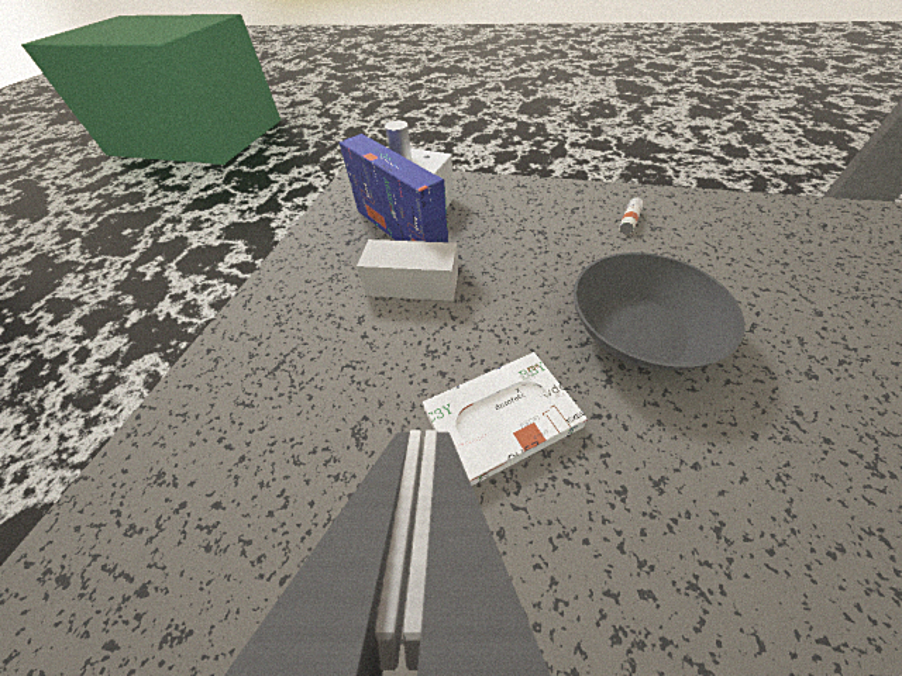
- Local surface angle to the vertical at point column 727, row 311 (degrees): 24°
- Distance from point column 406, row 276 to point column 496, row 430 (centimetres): 15.1cm
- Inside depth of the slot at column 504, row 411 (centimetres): 0.4cm
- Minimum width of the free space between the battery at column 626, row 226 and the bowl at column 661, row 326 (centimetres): 7.8cm
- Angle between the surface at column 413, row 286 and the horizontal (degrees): 90°
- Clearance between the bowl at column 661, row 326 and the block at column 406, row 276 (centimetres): 9.8cm
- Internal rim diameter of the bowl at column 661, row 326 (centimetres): 11.1cm
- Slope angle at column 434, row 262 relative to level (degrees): 1°
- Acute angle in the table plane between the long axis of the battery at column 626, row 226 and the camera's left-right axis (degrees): 62°
